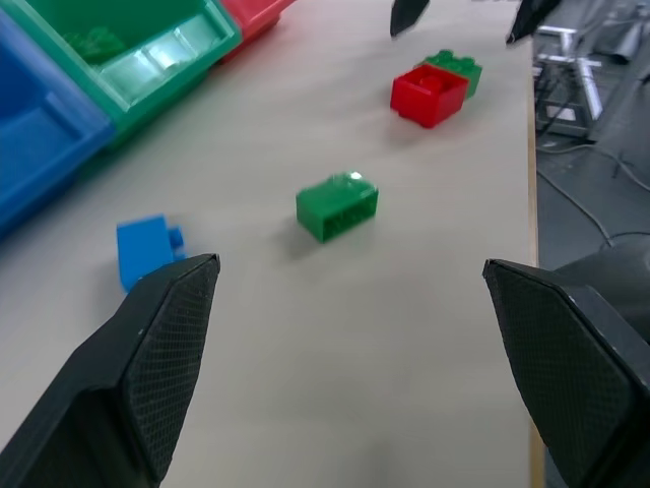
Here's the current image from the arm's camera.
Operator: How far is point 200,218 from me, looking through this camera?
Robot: about 0.179 m
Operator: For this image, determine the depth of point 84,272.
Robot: about 0.158 m
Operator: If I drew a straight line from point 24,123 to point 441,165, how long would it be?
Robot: about 0.189 m
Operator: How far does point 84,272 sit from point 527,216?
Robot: about 0.189 m
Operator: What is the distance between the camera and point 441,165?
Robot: about 0.206 m
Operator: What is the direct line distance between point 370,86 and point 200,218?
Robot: about 0.154 m
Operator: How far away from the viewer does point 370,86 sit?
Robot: about 0.267 m
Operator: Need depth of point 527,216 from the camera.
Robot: about 0.178 m
